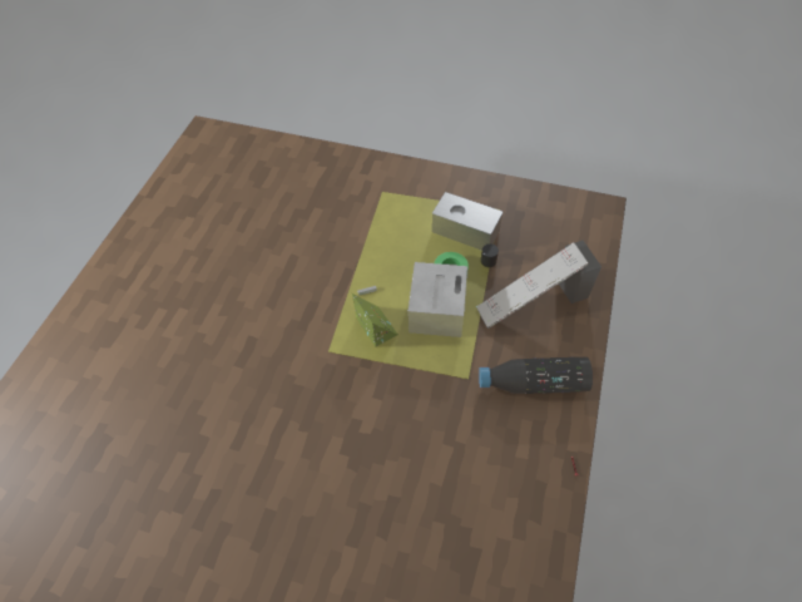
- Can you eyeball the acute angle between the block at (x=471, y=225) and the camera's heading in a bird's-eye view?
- 60°
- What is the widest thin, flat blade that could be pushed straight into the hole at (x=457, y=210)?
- 2.8 cm
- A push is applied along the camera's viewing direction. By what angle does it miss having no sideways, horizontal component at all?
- 33°
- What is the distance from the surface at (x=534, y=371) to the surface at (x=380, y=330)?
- 24.0 cm
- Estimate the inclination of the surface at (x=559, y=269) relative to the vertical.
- 59°
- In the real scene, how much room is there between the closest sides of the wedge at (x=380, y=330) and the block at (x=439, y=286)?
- 1.7 cm
